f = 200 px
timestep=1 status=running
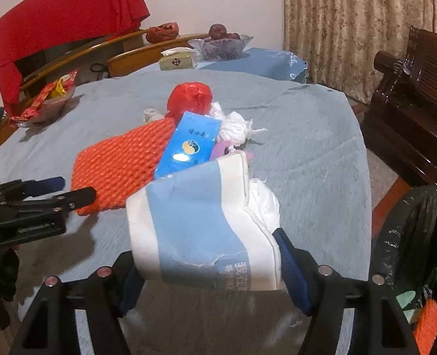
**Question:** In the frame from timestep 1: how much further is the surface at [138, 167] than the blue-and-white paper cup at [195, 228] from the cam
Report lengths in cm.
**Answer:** Roughly 10.2 centimetres

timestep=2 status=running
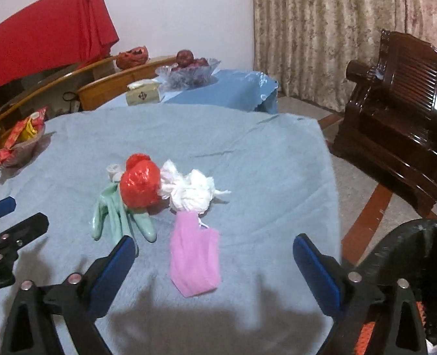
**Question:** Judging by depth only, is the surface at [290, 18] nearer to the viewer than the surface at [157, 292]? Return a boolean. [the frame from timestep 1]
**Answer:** False

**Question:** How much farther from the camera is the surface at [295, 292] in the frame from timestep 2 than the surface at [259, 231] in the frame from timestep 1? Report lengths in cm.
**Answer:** 4.2 centimetres

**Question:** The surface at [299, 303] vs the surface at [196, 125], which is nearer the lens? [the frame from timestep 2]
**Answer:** The surface at [299, 303]

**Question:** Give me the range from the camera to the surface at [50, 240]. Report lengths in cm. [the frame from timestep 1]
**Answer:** Roughly 16.5 centimetres

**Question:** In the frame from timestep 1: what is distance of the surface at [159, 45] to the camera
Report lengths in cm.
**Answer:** Roughly 111.2 centimetres

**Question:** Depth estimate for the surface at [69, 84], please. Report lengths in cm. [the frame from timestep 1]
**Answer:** Roughly 49.5 centimetres

